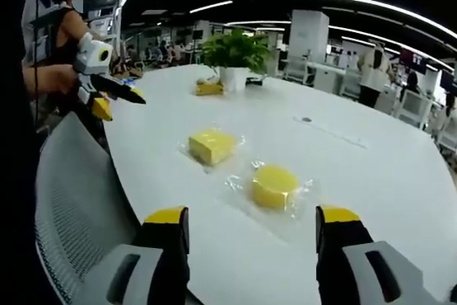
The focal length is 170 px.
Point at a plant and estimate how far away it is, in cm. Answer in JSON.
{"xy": [236, 53], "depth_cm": 73.4}
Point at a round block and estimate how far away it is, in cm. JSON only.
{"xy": [274, 186], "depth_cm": 27.4}
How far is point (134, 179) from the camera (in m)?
0.296
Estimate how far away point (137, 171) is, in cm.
31.6
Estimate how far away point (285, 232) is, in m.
0.235
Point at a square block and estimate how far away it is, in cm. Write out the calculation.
Position in the image: (211, 145)
Endpoints: (191, 137), (229, 155)
Apparent span = sqrt((229 - 191)^2 + (155 - 137)^2) = 42 px
Physical span: about 9.6 cm
Depth = focal length * physical span / apparent span = 170 * 9.6 / 42 = 38.9 cm
